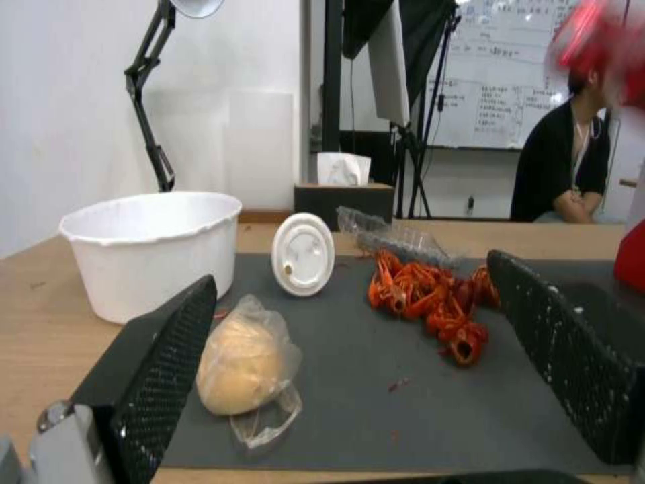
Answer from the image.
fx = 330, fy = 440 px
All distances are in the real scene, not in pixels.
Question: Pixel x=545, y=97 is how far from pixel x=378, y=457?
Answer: 2971 millimeters

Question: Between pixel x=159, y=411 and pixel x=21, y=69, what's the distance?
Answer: 1018 millimeters

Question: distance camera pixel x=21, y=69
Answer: 765 millimeters

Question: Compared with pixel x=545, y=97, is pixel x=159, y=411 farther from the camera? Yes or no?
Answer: No

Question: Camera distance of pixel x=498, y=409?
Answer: 298 millimeters

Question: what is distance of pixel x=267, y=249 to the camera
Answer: 644 millimeters

